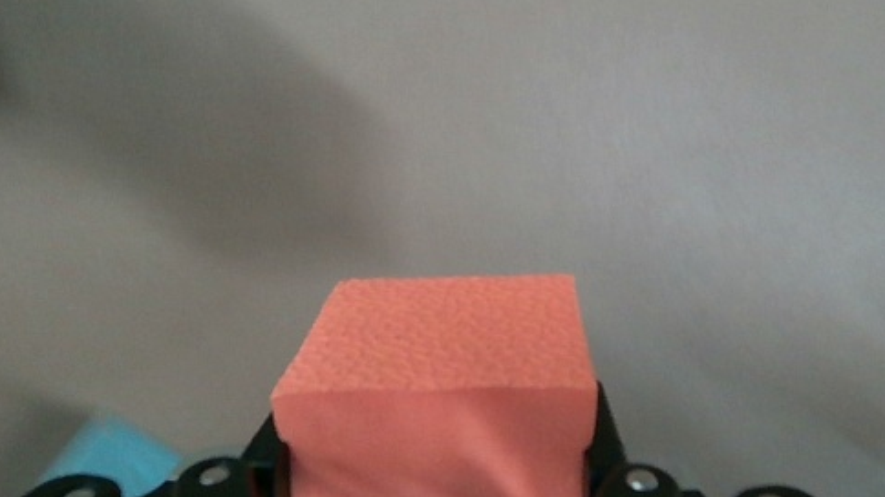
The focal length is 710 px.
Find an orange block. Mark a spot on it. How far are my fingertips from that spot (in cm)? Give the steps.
Where the fingertips would meet: pixel (447, 436), depth ≈ 16.4 cm
Orange block: pixel (436, 399), depth ≈ 12.5 cm
Ahead = object depth - fingertip depth = 12.5 - 16.4 = -3.9 cm
Right of the fingertips ≈ 0.0 cm
Down from the fingertips ≈ -2.2 cm
Total distance = √(ahead² + right² + down²) = √((-3.9)² + 0.0² + (-2.2)²) = 4.5 cm
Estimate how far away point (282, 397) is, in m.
0.126
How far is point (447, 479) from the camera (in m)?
0.127
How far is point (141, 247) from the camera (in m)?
0.289
